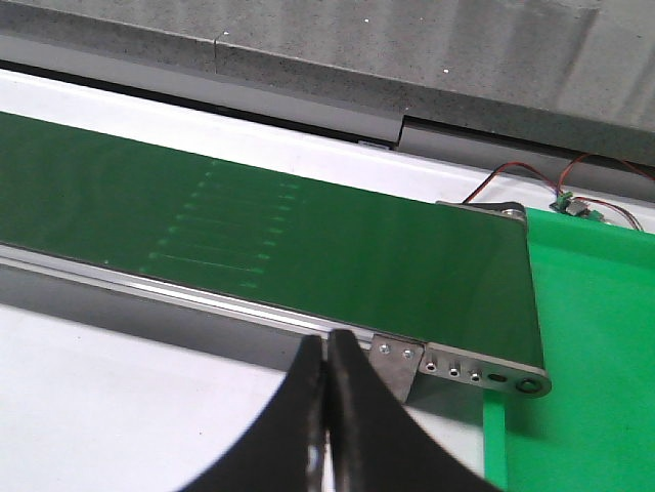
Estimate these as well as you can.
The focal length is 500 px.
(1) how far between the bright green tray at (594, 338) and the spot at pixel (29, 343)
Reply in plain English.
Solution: Straight-line distance, the bright green tray at (594, 338) to the spot at pixel (29, 343): 445 mm.
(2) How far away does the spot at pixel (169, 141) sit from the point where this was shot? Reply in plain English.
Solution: The camera sees the spot at pixel (169, 141) at a depth of 574 mm.
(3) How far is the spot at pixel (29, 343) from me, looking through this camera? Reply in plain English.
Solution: The spot at pixel (29, 343) is at a depth of 371 mm.
